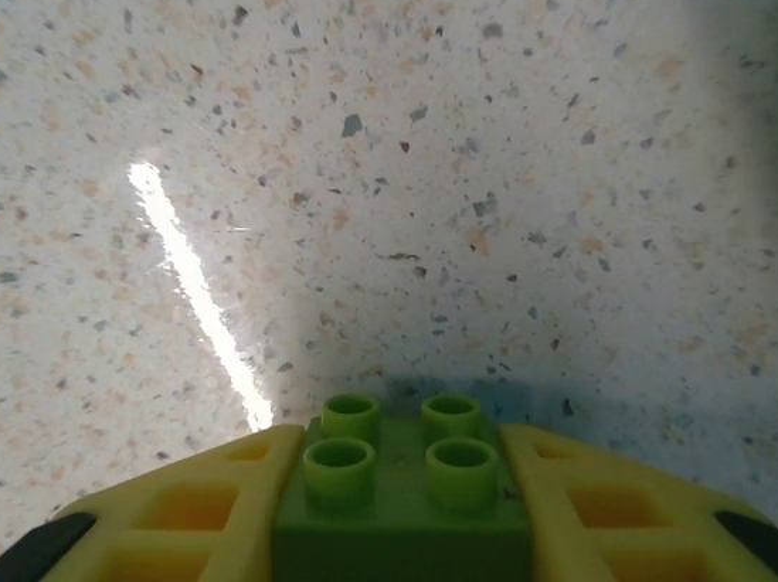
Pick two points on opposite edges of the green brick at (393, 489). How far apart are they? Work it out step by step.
Real size ≈ 3.1 cm
Opposite edges: (285, 489), (517, 489)
Size in the image = 517 − 285 = 232 px
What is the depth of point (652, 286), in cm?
9.5
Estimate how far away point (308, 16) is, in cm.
9.6
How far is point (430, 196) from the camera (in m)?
0.098
